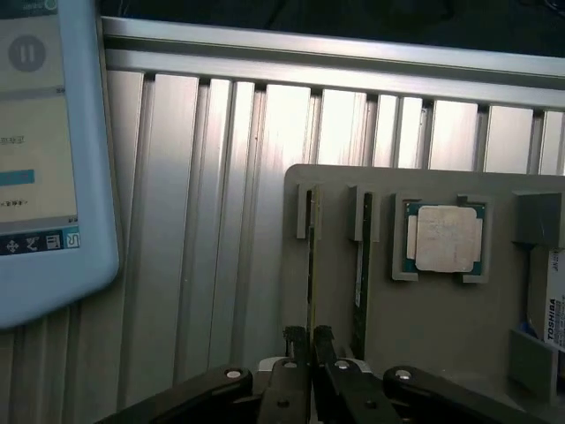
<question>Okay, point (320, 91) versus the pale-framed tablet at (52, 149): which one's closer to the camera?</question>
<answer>the pale-framed tablet at (52, 149)</answer>
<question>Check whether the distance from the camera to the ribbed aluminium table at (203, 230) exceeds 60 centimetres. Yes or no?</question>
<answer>no</answer>
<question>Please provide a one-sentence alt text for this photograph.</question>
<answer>A black robotic gripper is positioned over a grey tray of computer components on a ribbed metal surface, with a pale-framed touchscreen device to the left.</answer>
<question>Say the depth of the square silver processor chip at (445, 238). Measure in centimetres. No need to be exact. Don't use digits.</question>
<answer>twenty-three centimetres</answer>
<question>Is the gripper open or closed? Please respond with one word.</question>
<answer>Closed</answer>
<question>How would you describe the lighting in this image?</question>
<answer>Uneven, with bright reflections on the metal</answer>
